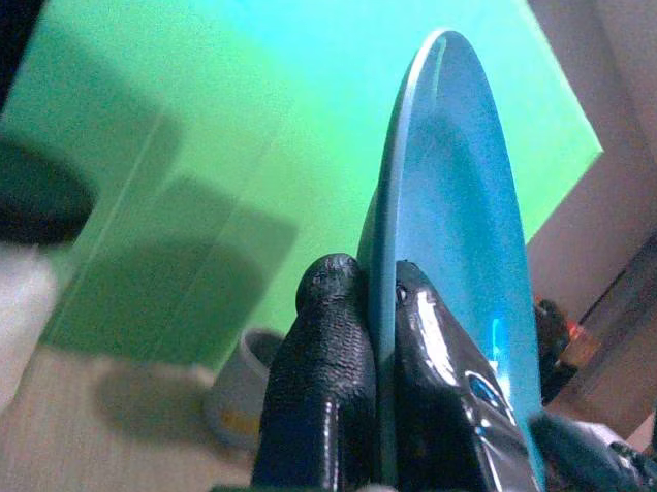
Estimate how far from the lens the spot at pixel <345, 61> is.
355mm
The spot at pixel <84, 472> — depth?
288mm
Let me check the distance from the spot at pixel <67, 141> to the spot at pixel <180, 105>.
77mm
what depth is the spot at pixel <180, 105> at
306mm
Say the depth of the spot at pixel <67, 141>.
281mm
